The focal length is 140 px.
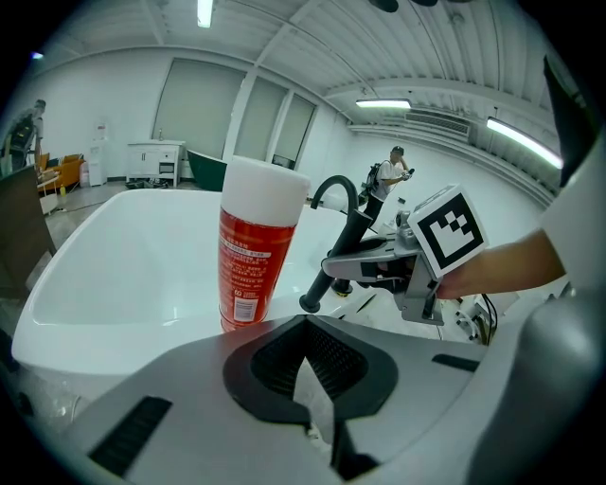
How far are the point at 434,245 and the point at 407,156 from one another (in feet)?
13.982

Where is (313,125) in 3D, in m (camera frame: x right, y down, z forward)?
(0.252, -3.200, 3.200)

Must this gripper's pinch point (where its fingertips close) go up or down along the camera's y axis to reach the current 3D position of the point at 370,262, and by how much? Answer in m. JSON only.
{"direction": "up", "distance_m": 0.032}

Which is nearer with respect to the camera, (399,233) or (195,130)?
(399,233)

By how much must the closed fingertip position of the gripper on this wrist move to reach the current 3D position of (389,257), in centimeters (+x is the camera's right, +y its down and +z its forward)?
(8.5, -3.9, 3.3)

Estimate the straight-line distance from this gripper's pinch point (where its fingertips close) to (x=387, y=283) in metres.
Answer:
0.147

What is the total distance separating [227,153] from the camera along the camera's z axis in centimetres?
268.1

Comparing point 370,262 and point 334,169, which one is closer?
point 370,262

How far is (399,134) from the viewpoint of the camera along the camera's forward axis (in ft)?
8.992

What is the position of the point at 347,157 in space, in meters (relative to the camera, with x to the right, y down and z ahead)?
(1.419, -2.838, 4.164)

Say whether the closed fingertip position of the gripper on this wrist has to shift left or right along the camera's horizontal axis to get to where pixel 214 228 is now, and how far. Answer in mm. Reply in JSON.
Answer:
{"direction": "left", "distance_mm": 499}

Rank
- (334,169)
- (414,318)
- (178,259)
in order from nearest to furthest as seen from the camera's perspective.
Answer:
(414,318) → (178,259) → (334,169)

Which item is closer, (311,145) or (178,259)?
(178,259)

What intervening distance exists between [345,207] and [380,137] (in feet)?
7.777

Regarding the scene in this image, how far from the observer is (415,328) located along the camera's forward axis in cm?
113.8

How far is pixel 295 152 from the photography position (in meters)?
3.605

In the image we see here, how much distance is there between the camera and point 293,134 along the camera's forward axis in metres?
3.257

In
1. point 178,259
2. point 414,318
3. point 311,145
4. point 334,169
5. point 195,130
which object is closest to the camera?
point 414,318

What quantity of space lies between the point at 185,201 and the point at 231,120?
3146mm

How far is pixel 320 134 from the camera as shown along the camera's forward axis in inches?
135.35

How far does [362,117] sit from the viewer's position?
3.151 metres

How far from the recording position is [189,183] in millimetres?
2453

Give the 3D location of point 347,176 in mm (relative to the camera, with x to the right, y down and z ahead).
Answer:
(1374, -2195, 4283)

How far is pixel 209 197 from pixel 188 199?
10.4 centimetres

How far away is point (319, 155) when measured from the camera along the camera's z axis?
12.544 ft

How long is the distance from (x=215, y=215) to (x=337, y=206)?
3928mm

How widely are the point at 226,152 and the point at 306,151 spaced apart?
2.078 m
